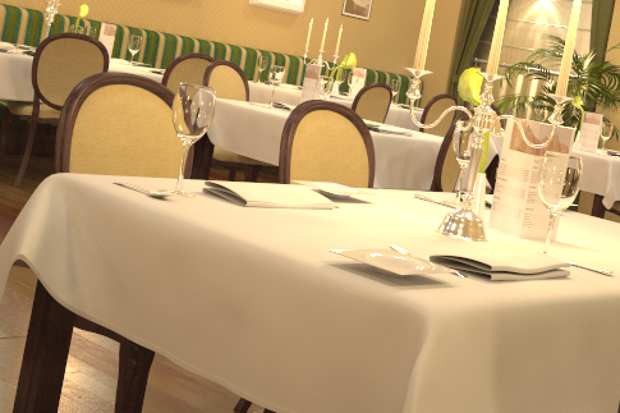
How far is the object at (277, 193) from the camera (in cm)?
249.0
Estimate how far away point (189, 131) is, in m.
2.31
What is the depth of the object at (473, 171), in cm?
275.1
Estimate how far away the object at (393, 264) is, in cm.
189.3
